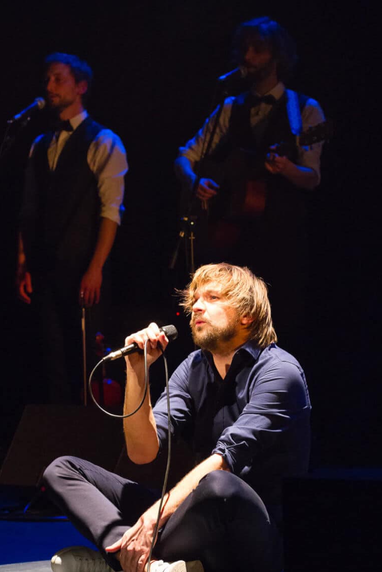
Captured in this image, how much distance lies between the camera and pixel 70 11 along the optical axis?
1091 centimetres

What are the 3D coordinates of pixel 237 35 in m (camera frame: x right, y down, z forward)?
(0.32, -1.72, 9.78)

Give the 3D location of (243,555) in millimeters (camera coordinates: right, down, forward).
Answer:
(168, 862, 4560)

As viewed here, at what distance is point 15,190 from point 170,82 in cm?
150

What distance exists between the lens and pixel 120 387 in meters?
9.48

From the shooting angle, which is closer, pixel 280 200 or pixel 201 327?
pixel 201 327

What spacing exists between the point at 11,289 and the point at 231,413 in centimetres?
554

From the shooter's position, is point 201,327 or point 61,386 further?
point 61,386

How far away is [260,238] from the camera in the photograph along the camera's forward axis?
919 cm

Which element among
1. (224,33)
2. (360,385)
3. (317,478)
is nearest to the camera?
(317,478)

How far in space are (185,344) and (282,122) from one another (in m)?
1.57

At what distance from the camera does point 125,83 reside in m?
10.6

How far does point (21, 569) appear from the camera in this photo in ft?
19.7

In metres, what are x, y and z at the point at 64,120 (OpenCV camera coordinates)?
(-0.96, -1.26, 10.80)

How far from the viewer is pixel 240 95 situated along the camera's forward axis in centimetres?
960

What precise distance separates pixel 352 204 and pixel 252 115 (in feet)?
3.68

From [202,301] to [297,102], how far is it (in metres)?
3.90

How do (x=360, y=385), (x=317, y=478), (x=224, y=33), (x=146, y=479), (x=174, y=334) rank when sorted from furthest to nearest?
(x=224, y=33)
(x=360, y=385)
(x=146, y=479)
(x=174, y=334)
(x=317, y=478)

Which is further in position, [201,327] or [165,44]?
[165,44]

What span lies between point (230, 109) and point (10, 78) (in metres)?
2.14

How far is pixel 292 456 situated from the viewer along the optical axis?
5.06 m

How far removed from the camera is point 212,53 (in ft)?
33.1

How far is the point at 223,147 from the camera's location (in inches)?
378
